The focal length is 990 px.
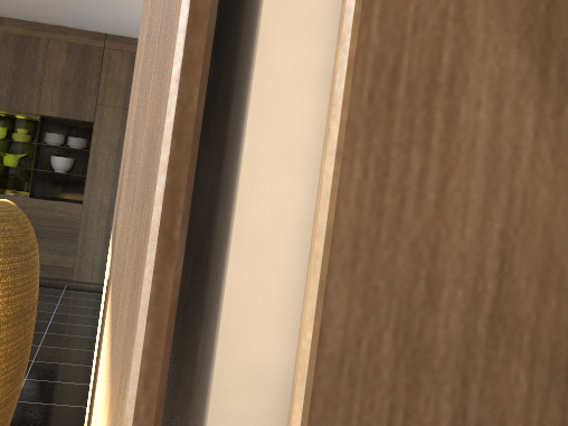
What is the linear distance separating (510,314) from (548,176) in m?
0.06

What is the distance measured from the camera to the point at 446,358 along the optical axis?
390mm

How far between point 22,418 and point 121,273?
4200 mm

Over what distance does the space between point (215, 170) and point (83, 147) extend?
1083cm

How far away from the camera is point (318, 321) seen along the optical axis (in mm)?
381

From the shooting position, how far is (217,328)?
40 centimetres

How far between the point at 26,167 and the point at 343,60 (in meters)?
10.9

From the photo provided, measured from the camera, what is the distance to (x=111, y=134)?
418 inches

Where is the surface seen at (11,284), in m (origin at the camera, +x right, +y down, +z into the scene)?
(-0.42, 0.11, 1.56)

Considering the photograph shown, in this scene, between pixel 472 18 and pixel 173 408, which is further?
pixel 173 408

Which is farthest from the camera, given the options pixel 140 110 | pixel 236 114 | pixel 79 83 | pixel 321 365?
pixel 79 83

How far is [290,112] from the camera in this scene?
40cm

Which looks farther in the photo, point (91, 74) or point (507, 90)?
point (91, 74)

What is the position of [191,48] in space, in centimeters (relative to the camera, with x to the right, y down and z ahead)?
(-4, -6, 38)

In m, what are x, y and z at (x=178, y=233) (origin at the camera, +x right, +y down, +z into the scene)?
(-0.04, 0.01, 0.38)

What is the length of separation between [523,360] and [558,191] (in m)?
0.07

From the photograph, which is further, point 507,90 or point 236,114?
point 236,114

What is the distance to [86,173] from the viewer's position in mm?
11368

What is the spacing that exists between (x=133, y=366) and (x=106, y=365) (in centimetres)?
50

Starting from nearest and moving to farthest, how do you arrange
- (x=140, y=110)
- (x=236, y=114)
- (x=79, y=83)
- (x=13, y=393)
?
(x=236, y=114) → (x=140, y=110) → (x=13, y=393) → (x=79, y=83)

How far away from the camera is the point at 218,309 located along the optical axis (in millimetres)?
407

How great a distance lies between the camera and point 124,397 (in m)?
0.41

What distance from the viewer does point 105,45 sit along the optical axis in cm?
1057
